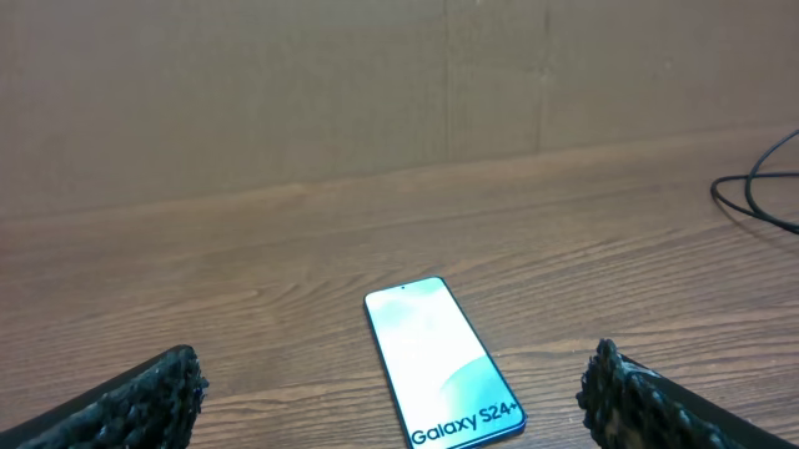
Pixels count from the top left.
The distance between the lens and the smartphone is 27.1 cm.
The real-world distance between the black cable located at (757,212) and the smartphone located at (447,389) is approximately 40.9 cm.
